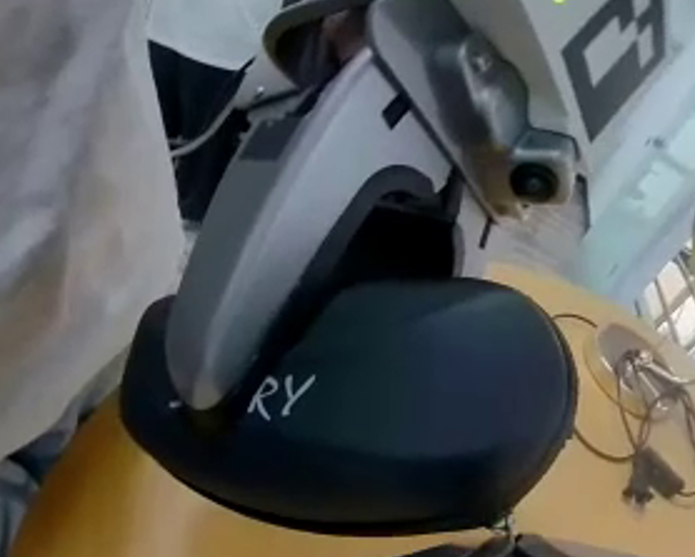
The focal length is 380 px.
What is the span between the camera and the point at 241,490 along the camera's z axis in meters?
0.112

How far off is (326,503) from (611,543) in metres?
0.285

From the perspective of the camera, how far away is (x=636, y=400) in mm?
332

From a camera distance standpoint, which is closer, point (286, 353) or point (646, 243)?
point (286, 353)

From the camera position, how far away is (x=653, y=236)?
142.3 cm

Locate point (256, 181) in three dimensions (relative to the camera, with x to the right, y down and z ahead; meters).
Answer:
(-0.027, -0.028, 0.120)

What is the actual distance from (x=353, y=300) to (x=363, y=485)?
52 millimetres

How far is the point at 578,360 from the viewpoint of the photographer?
1.283 feet

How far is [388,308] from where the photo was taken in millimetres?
109

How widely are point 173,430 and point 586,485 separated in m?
0.320

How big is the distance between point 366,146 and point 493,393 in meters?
0.085

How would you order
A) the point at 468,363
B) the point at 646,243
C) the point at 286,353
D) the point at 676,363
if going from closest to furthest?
the point at 468,363
the point at 286,353
the point at 676,363
the point at 646,243

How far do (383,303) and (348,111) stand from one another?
0.193 feet

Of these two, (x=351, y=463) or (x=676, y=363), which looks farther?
(x=676, y=363)

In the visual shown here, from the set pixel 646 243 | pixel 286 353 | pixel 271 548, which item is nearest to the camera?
pixel 286 353

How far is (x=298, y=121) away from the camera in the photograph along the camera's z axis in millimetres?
120

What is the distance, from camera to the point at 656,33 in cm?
10.9

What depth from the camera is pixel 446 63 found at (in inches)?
4.66

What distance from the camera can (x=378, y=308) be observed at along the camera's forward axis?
0.111m

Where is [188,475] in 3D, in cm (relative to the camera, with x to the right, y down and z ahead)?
(-5.7, 6.1, 12.3)

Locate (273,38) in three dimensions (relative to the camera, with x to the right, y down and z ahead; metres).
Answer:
(-0.033, -0.090, 0.147)

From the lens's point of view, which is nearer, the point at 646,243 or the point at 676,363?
the point at 676,363

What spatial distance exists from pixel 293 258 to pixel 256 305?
1.7cm
